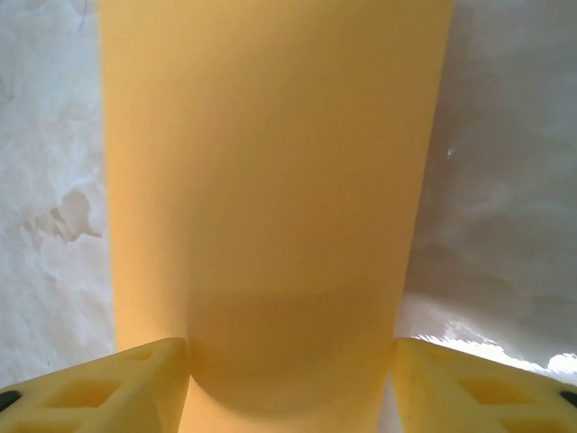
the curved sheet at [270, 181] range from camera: 3 in
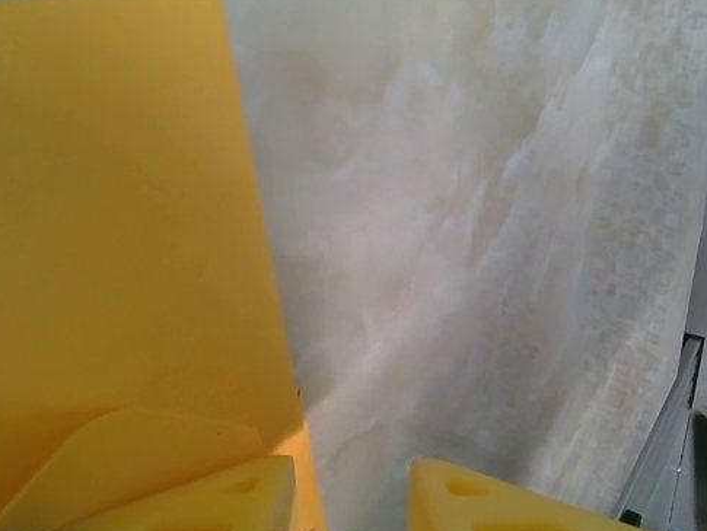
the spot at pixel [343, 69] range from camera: 4 in
